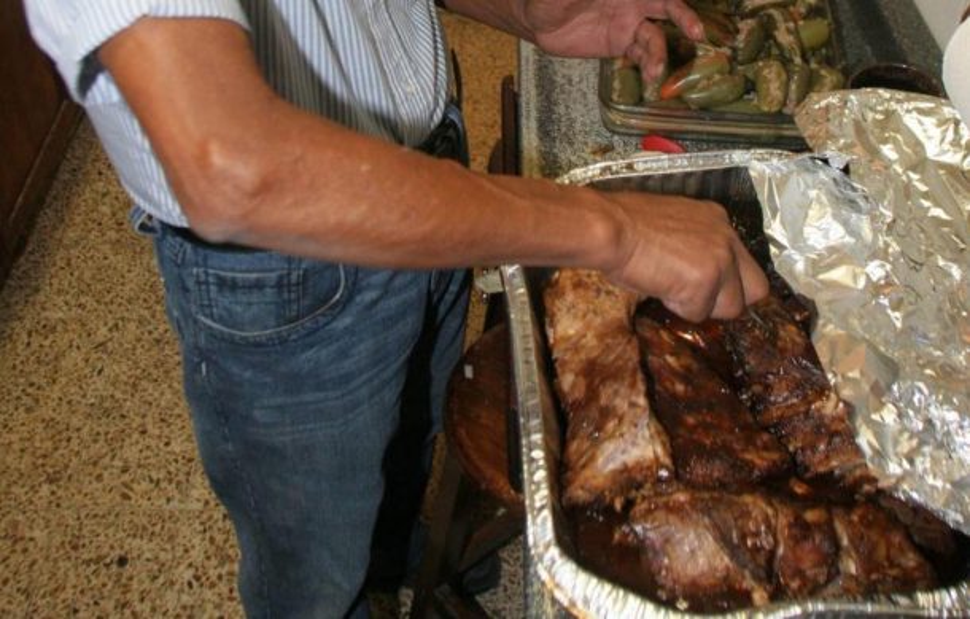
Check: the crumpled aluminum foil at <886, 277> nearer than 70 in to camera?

yes

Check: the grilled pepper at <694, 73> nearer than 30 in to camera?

no

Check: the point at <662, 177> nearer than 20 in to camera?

no

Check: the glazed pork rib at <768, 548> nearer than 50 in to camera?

yes

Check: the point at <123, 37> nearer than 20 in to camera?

no

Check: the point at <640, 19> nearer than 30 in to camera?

no

